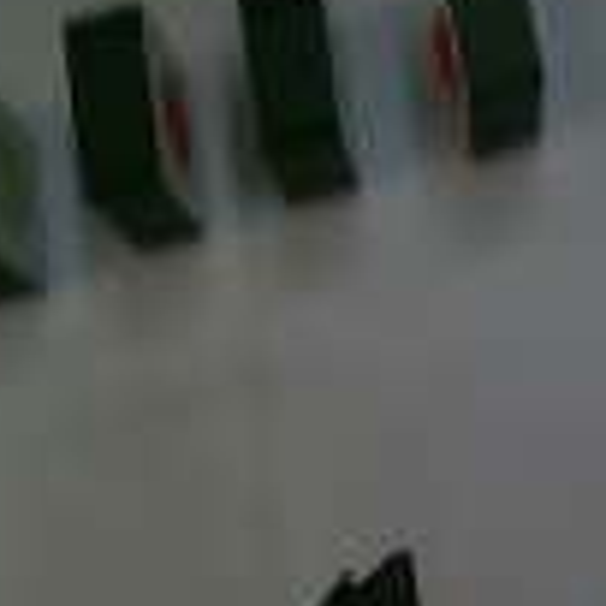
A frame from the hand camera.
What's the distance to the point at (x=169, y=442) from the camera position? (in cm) It's about 26.5 cm away.
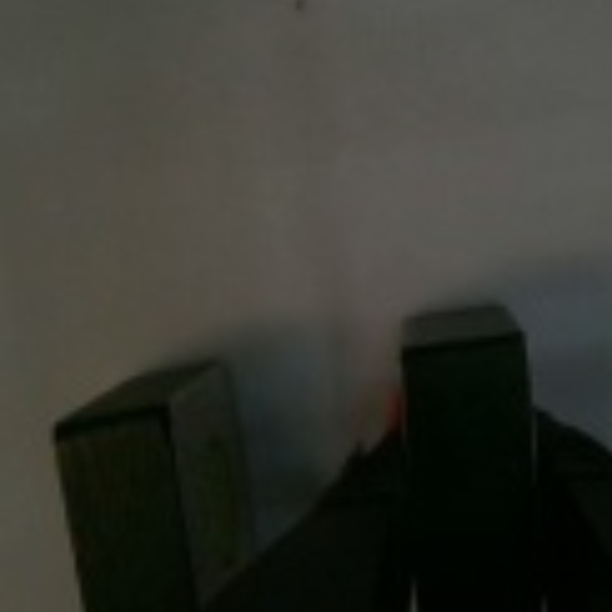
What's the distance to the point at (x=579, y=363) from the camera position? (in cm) It's about 15.3 cm away.
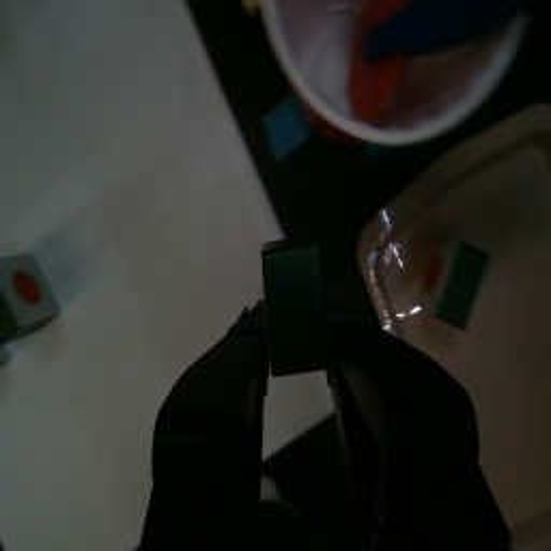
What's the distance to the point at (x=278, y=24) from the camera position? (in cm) It's about 11.7 cm away.
